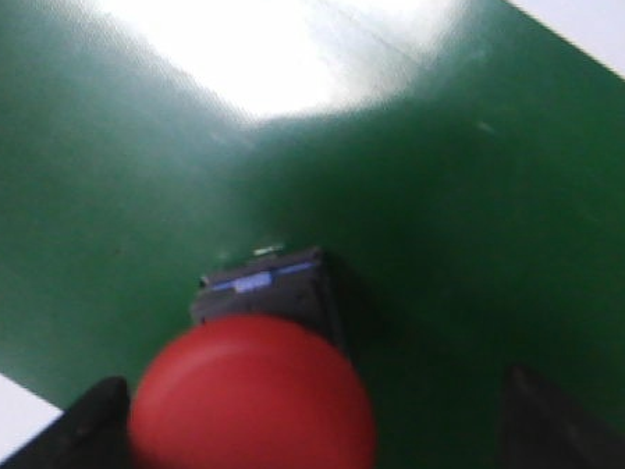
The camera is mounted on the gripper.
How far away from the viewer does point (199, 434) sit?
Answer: Depth: 9.5cm.
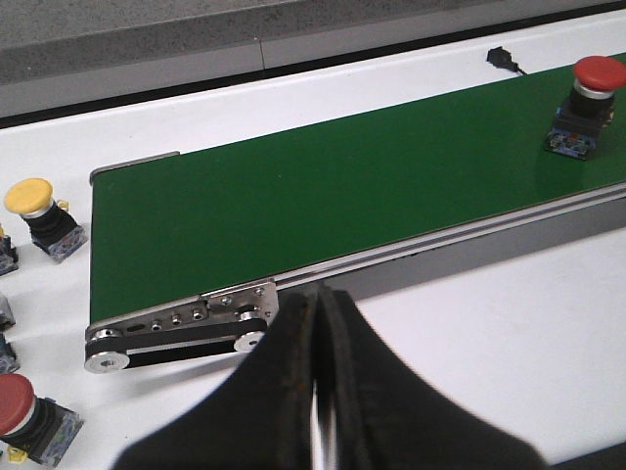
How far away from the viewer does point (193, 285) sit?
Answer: Depth: 34.2cm.
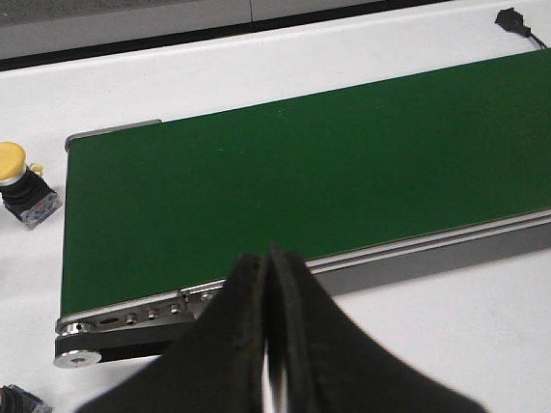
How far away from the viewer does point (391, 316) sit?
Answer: Depth: 36.8cm.
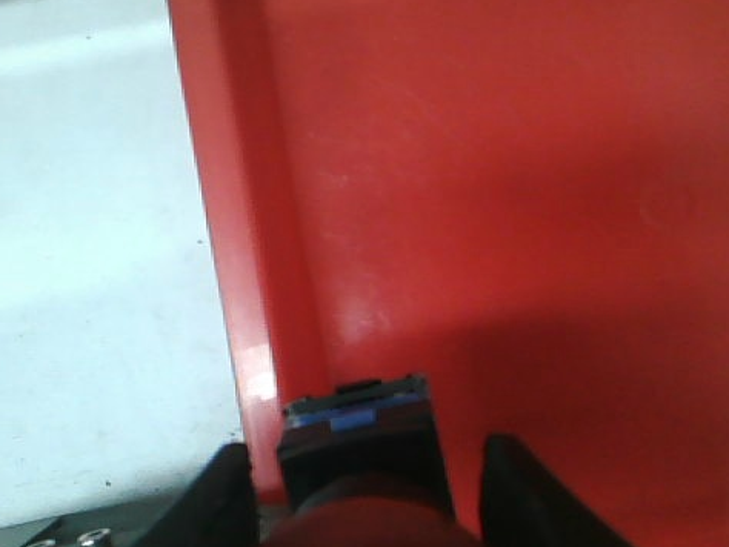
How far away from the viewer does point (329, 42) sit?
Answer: Depth: 24.7cm.
